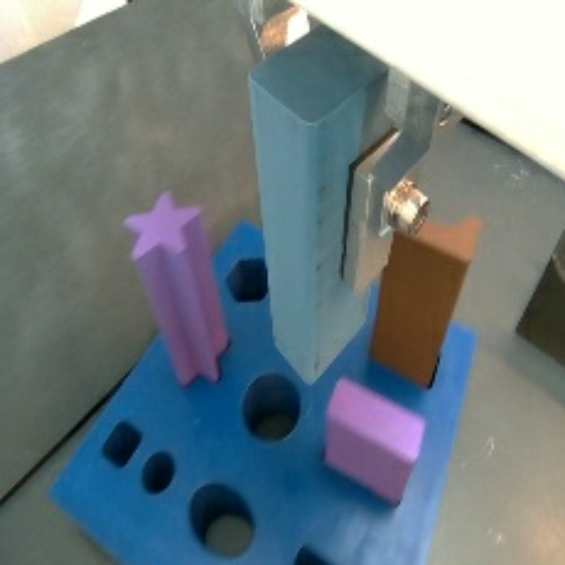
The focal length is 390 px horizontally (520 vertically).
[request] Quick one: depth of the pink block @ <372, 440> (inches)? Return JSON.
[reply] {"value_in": 8}
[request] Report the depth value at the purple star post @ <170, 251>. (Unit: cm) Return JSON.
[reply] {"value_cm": 22}
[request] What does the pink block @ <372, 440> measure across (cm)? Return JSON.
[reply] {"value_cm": 5}
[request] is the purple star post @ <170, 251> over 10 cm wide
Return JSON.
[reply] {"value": false}
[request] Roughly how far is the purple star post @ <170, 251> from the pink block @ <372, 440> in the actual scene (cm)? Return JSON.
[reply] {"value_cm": 14}
